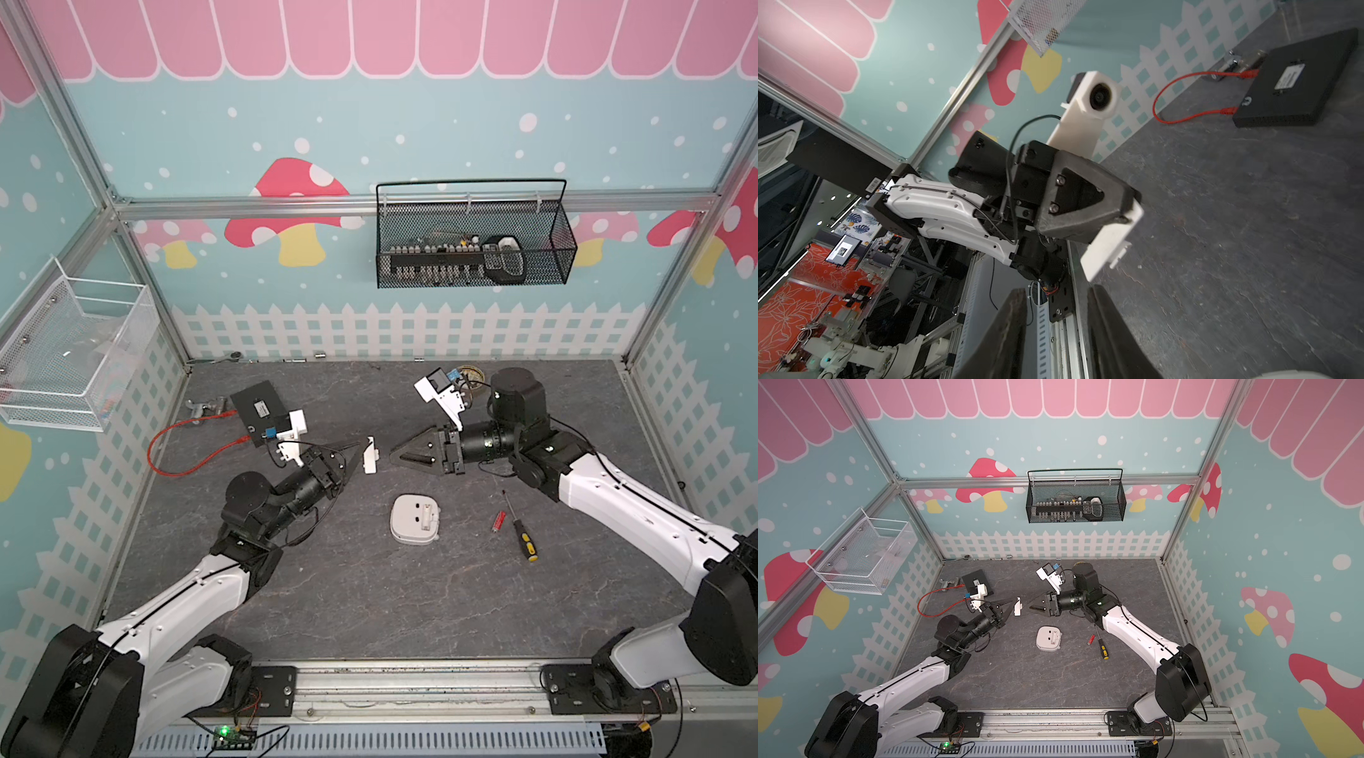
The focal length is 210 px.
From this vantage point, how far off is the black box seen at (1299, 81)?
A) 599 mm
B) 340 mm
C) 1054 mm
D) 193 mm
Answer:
B
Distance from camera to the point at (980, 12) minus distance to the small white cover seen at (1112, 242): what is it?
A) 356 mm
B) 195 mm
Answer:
A
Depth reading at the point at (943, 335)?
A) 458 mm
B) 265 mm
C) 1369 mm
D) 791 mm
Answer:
D
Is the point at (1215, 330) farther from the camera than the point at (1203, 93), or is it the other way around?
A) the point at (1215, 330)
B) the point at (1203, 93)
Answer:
B
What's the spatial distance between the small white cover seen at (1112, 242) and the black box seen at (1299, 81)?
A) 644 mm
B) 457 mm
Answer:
B
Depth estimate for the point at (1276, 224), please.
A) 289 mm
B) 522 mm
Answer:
A
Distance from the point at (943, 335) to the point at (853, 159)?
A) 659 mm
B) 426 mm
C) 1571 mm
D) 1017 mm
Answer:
A
